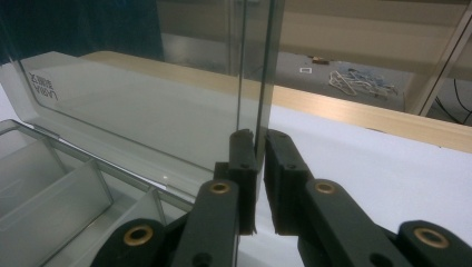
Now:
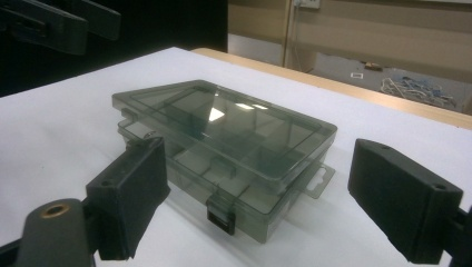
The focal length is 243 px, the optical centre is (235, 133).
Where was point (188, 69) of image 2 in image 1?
hidden
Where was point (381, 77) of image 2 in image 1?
[328, 70]
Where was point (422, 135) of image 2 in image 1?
[392, 167]
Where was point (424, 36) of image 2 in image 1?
[364, 27]
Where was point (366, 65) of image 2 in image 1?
[314, 59]
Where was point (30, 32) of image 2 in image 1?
moved
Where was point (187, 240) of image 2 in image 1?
out of view
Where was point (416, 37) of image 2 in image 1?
[357, 28]
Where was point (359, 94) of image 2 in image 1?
[300, 100]
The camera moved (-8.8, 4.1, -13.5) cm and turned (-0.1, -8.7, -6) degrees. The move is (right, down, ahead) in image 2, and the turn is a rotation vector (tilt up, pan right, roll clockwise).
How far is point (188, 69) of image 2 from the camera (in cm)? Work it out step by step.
Match in image 1: hidden, so can't triangulate
Depth by eye ≈ 49.7 cm
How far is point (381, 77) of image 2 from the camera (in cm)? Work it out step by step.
Match in image 1: (328, 70)
Lens distortion: small
Without the rotation = (328, 70) rotated by (0.1, 8.7, 6) degrees = (380, 78)
Parallax in x = 380 - 381 = -1 px, too small to triangulate
Depth by eye ≈ 209.4 cm
